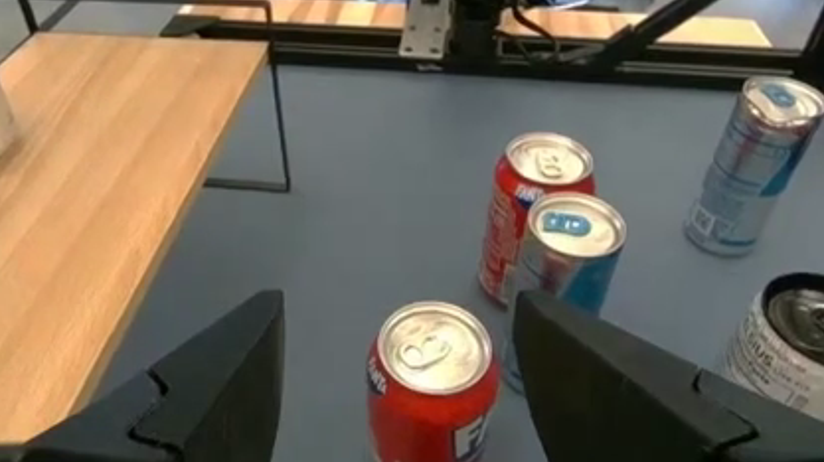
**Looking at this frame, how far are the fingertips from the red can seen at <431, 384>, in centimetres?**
Approximately 20.2 cm

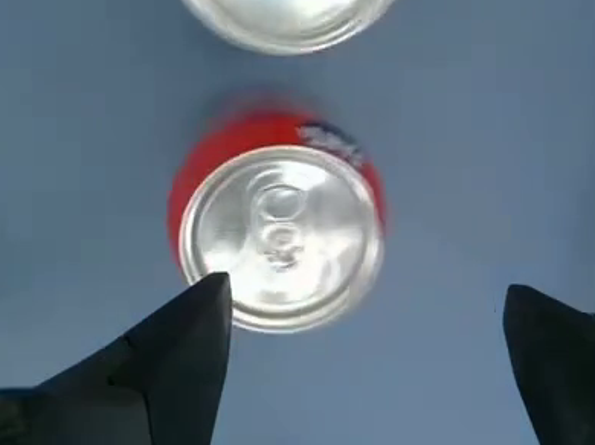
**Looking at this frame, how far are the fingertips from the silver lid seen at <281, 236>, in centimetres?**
Approximately 4.5 cm

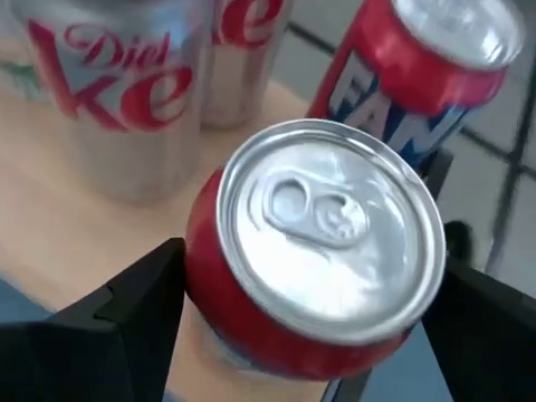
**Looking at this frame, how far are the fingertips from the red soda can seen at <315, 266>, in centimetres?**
Approximately 3.4 cm

